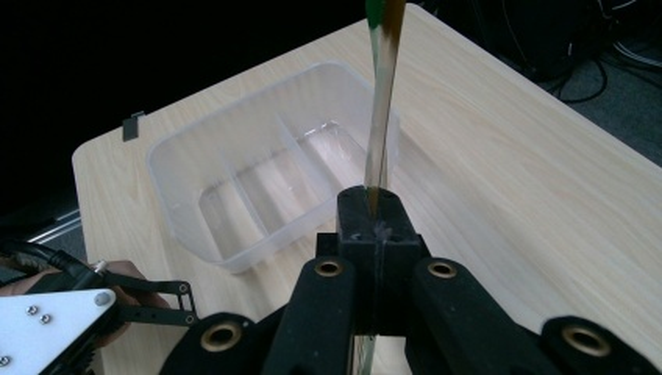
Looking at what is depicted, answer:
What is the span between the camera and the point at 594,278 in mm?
314

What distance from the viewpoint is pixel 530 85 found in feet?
1.513

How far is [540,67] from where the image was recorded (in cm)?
138.6

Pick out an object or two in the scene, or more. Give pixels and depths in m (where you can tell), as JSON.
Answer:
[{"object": "bag", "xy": [381, 116]}, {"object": "container", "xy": [266, 171], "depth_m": 0.427}]

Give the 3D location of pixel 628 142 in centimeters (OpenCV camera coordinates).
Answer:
(110.1, -16.5, 124.5)

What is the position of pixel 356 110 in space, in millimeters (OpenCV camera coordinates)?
(31, -92, 405)

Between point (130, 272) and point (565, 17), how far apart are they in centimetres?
154.2

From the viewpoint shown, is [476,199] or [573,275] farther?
[476,199]

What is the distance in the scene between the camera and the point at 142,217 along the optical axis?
40.9cm

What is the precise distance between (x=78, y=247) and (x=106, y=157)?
0.877 metres

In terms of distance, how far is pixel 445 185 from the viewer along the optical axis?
38.9cm

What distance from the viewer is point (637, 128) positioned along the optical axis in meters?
1.280

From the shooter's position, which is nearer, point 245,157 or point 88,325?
point 88,325

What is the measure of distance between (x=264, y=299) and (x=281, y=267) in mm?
35

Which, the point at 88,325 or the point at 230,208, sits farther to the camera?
the point at 230,208

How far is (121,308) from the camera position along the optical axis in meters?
0.221

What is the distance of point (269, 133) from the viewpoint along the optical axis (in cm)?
41.6

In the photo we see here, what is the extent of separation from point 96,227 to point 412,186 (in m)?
0.383
